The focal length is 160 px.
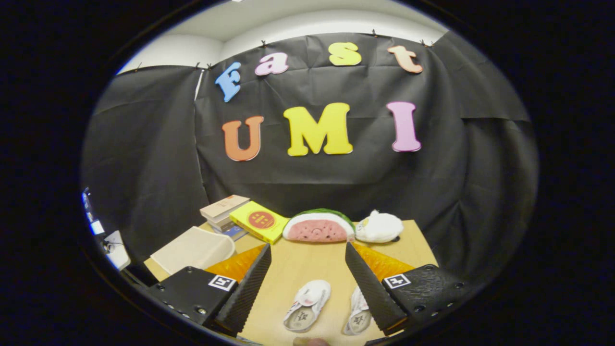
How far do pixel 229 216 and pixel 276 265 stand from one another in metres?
0.372

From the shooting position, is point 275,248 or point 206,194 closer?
point 275,248

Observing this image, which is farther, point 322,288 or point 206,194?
point 206,194

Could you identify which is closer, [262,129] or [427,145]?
[427,145]

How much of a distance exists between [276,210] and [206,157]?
686 millimetres

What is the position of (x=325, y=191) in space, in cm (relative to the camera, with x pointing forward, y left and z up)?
(84.2, -7.0, -10.2)

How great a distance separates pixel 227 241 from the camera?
15.37 inches

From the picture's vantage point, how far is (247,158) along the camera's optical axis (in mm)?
912

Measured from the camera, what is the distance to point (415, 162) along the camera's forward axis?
27.58 inches

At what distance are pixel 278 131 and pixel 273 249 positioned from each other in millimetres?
694

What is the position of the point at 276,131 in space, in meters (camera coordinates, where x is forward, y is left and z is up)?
(0.838, 0.204, 0.287)

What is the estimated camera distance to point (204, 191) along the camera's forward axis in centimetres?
100.7

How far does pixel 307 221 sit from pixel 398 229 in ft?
1.178

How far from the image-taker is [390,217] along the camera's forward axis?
0.519 metres

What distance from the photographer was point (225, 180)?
38.30 inches

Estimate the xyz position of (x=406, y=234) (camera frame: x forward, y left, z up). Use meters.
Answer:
(0.533, -0.411, -0.295)

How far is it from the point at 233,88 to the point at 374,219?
1239 mm

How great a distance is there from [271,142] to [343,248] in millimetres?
729

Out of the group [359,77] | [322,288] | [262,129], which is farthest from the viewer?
[262,129]

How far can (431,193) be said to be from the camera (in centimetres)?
71.1

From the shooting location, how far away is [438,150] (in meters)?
0.642

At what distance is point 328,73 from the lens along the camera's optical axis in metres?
0.684

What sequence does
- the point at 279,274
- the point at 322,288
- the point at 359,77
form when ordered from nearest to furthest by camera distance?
1. the point at 322,288
2. the point at 279,274
3. the point at 359,77
